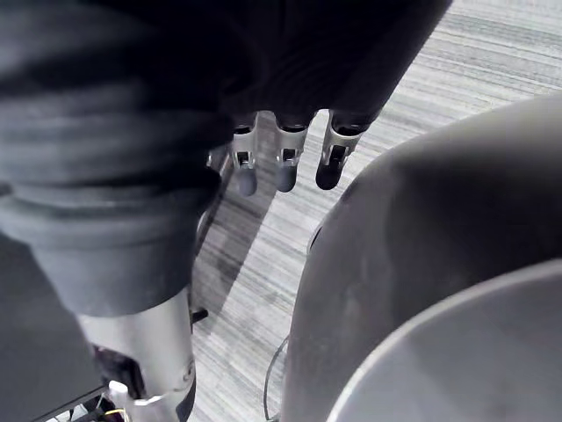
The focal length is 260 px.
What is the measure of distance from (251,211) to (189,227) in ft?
2.117

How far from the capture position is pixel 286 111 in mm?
75

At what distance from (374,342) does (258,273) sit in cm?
62.9

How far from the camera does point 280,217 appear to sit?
668 millimetres

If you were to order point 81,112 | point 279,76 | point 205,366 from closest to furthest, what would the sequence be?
point 81,112, point 279,76, point 205,366

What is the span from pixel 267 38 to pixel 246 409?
0.841m

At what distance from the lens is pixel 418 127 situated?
0.544m

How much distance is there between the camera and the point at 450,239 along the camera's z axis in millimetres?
54

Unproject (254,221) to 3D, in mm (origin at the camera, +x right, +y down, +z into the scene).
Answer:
(-52, -1, 697)

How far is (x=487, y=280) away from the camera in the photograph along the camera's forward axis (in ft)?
0.154

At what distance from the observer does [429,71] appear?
0.536m

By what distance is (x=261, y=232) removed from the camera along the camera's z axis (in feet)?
2.264

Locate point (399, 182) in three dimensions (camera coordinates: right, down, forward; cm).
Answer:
(3.8, -1.2, 8.0)

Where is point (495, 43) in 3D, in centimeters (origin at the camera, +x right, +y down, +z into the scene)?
(42.2, -34.0, 48.9)

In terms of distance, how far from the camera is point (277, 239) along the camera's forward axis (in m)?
0.670

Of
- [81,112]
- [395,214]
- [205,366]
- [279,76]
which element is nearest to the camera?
[81,112]

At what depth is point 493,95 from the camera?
0.492m

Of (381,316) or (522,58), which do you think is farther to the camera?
(522,58)

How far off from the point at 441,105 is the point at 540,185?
23.68 inches

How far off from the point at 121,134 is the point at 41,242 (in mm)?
25

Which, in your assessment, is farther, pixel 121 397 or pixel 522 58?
pixel 522 58

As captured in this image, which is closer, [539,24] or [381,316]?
[381,316]

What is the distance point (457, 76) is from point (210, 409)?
1004 millimetres
